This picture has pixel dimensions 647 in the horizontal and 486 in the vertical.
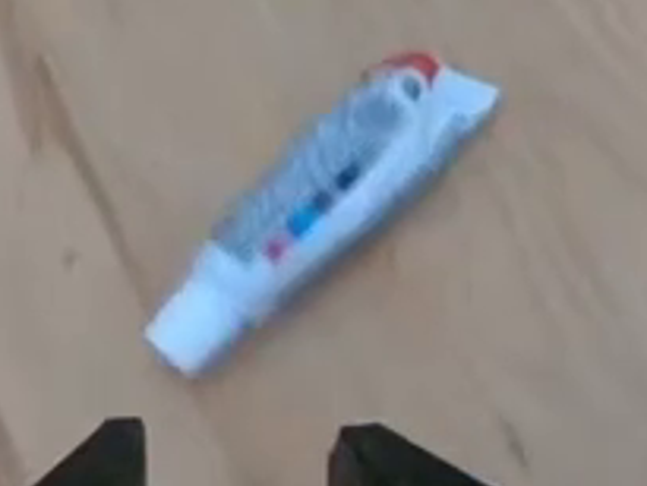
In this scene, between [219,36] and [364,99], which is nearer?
[364,99]

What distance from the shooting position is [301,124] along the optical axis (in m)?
0.263

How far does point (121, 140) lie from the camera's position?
0.266 metres

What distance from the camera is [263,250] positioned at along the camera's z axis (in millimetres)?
232

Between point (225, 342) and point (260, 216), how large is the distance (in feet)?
0.099

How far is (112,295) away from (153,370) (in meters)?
0.022

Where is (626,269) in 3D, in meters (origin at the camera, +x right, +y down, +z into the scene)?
(0.066, 0.006, 0.246)

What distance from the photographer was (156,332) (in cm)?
23.4

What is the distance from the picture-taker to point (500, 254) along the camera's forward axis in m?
0.250

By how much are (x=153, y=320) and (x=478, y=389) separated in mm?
75

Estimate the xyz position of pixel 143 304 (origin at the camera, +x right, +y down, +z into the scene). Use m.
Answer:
(-0.045, 0.015, 0.253)

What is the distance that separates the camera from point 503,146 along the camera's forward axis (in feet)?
0.844

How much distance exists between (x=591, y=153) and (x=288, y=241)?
7.5 cm

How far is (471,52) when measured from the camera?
0.870ft

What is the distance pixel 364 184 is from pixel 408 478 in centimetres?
15.3

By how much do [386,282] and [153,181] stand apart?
65 mm

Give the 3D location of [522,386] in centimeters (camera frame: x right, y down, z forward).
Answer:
(4.3, 3.2, 24.0)

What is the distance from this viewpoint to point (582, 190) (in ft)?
0.829

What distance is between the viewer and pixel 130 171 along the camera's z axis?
26.3cm
